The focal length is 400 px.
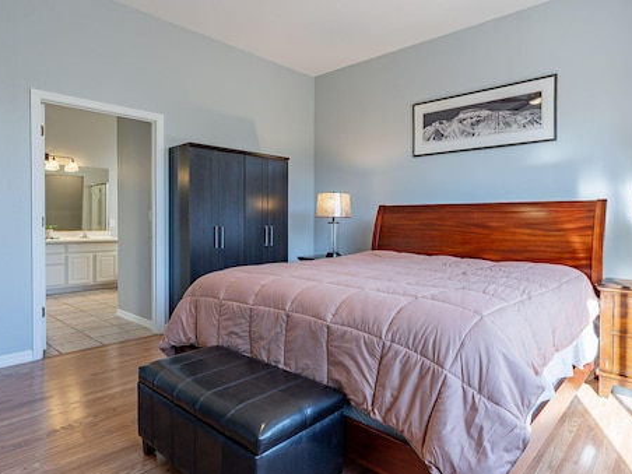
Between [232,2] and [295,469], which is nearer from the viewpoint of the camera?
[295,469]

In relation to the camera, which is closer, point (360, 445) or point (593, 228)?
point (360, 445)

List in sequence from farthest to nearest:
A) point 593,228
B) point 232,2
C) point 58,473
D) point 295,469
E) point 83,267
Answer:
point 83,267
point 232,2
point 593,228
point 58,473
point 295,469

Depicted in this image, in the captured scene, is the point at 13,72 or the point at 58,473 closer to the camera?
the point at 58,473

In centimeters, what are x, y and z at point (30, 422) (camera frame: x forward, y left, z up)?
(225, 153, -100)

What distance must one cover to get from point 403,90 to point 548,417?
3.47 metres

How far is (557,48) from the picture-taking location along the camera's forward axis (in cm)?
320

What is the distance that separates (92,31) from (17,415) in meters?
2.94

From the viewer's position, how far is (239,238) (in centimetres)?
405

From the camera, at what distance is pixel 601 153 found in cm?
300

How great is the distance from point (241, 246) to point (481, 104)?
8.85 ft

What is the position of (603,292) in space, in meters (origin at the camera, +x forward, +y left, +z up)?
(2.44, -1.82, -0.35)

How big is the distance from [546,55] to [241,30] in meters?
2.83

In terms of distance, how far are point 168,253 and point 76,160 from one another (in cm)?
385

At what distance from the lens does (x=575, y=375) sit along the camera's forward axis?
2193 millimetres

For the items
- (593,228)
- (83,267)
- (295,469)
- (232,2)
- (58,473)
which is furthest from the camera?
(83,267)

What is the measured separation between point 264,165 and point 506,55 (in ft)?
8.34

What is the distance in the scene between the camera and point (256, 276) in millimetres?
2225

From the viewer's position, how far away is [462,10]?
3433 mm

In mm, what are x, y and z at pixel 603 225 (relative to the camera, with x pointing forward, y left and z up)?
(2811, -2106, 83)

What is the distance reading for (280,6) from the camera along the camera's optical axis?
11.5ft

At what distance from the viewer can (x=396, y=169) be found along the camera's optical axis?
4358 mm

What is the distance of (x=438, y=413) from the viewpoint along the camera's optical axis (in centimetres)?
127
